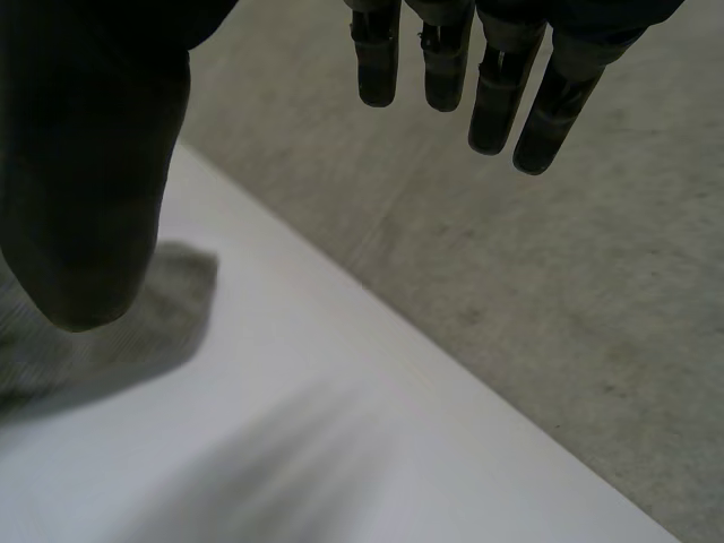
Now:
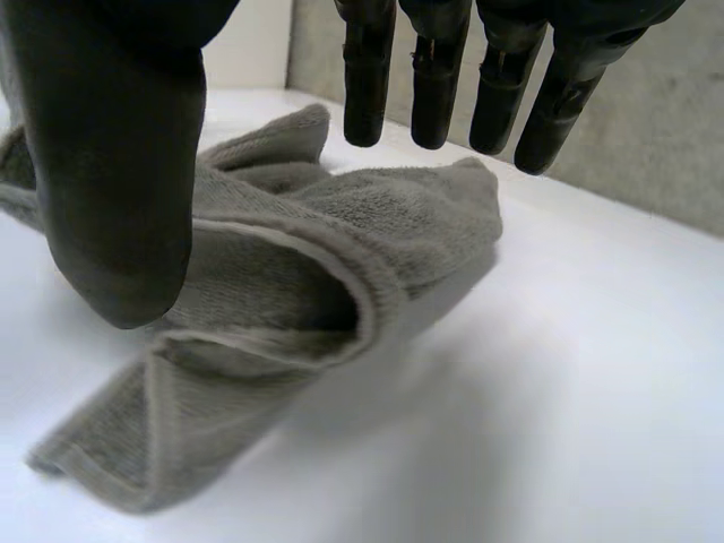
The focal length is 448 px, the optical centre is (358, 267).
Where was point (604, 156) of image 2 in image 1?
[388, 268]
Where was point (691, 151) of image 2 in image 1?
[445, 284]
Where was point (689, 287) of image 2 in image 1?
[401, 400]
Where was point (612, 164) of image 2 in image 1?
[392, 276]
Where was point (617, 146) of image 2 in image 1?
[398, 263]
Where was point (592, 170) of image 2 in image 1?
[377, 276]
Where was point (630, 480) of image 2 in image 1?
out of view
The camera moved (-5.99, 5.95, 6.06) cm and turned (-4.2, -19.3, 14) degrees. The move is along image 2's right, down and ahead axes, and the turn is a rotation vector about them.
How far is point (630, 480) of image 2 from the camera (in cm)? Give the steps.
Match in image 1: out of view, so can't triangulate
Estimated depth ≈ 21.9 cm
